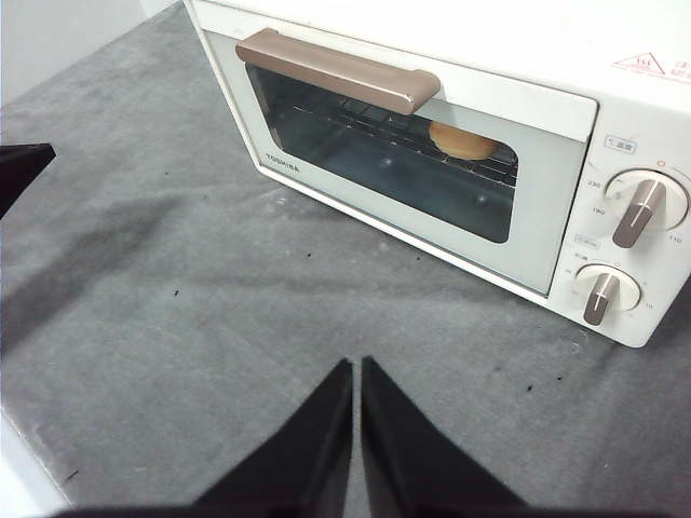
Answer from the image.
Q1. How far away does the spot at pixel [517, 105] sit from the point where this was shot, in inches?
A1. That's 9.4 inches.

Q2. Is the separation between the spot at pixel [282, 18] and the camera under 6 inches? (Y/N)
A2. N.

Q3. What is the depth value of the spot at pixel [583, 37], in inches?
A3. Estimated at 9.1 inches.

